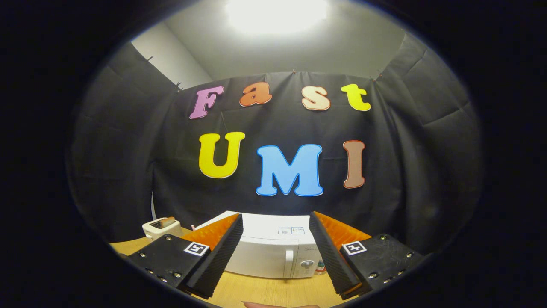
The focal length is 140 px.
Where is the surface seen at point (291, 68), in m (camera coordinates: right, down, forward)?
(0.237, -1.658, 1.772)

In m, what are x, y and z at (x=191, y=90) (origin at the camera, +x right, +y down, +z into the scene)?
(-0.755, -0.691, 0.914)

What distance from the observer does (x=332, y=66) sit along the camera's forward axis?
1592mm

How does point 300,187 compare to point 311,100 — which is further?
point 311,100

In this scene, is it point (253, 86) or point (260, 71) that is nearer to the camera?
point (253, 86)

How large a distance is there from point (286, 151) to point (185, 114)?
2.746 feet

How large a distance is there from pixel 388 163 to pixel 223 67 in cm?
262.5

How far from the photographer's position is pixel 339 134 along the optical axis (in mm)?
723

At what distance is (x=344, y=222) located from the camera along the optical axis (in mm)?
654

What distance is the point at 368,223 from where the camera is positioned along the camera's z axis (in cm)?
62.9

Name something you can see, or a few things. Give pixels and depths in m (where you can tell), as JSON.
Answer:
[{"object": "round dial", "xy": [306, 264]}, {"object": "vertical handle", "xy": [289, 263], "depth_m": 0.305}, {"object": "white microwave", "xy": [265, 252], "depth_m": 0.337}, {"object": "wooden table", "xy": [273, 291]}, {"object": "small white toaster", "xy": [160, 227]}]

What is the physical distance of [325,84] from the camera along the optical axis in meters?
0.83

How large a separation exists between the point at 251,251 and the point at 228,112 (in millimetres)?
883

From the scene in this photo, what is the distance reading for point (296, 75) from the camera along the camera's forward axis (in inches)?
34.38

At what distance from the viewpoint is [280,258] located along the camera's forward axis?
0.33 metres

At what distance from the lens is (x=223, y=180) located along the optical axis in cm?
74.0

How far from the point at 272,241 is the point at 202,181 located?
600mm

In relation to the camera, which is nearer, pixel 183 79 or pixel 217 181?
pixel 217 181
